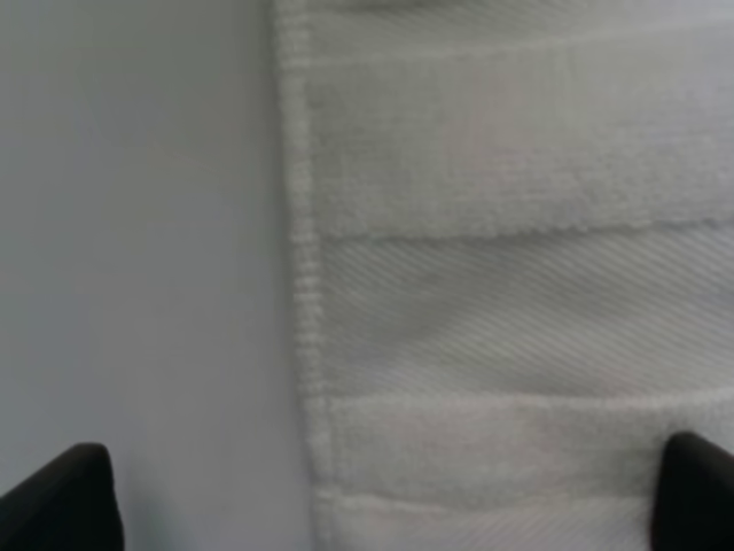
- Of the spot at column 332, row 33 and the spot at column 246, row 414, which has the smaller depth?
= spot at column 332, row 33
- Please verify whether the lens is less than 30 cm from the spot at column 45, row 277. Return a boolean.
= true
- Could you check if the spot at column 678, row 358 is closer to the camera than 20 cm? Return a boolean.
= true
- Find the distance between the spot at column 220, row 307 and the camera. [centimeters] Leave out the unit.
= 13.0
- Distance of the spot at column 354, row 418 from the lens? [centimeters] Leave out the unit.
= 13.2
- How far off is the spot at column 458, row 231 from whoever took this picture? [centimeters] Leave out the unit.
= 11.8
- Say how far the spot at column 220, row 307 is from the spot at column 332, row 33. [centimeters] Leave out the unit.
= 5.3
